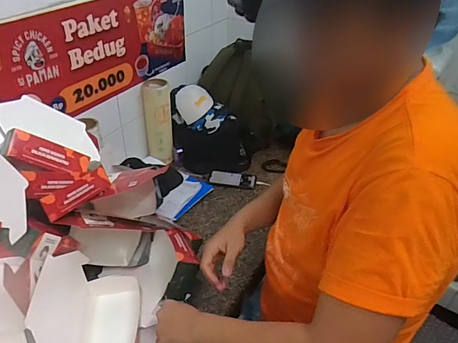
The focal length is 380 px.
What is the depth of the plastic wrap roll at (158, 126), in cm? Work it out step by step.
Edges: (155, 78), (159, 160)
Real size ~ 30.5 cm
Size in pixels = sqrt((159 - 155)**2 + (160 - 78)**2) = 82 px
Depth = focal length * real size / size in pixels = 380 * 30.5 / 82 = 141.3 cm
